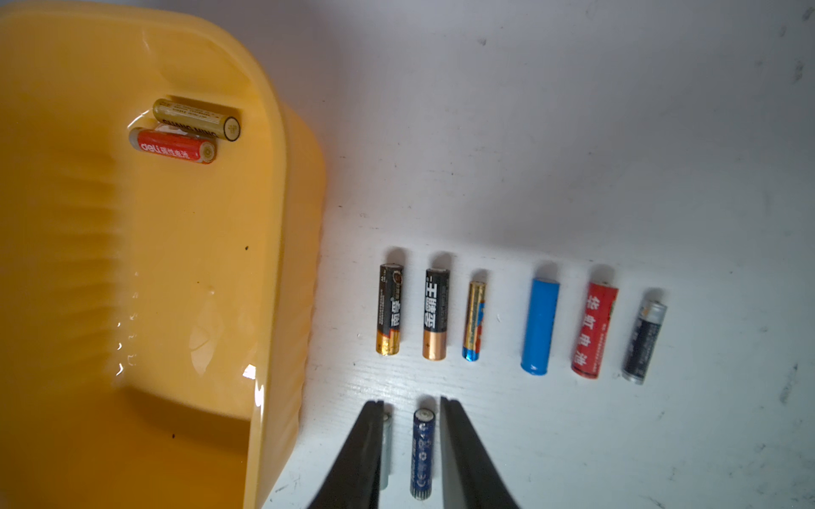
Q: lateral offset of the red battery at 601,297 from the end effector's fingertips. 9.9 cm right
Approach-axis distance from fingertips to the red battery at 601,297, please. ~6.0 cm
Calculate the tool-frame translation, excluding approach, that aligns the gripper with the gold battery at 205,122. 11.7 cm left and 7.7 cm up
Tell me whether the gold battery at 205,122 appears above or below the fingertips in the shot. above
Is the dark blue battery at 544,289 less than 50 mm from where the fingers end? no
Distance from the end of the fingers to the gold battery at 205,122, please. ~18.0 cm
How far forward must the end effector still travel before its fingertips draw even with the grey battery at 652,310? ~5.9 cm
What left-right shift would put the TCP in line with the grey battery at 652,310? 12.7 cm right
